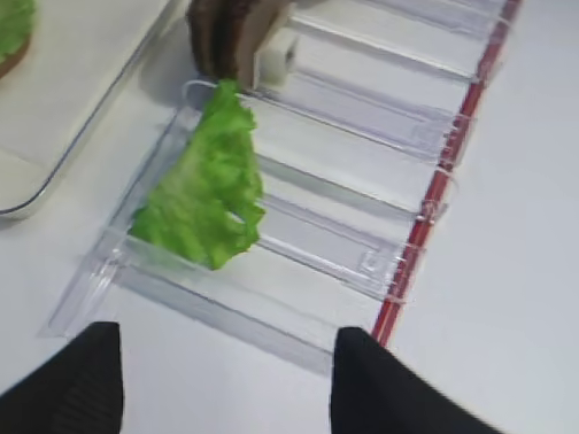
How much does the wrist need to advance for the fingertips to be even with the bunched cabbage at (203, 191), in inches? Tell me briefly. Answer: Approx. 7 in.
so is the bunched cabbage at (203, 191) left of the tool tip or what Answer: Yes.
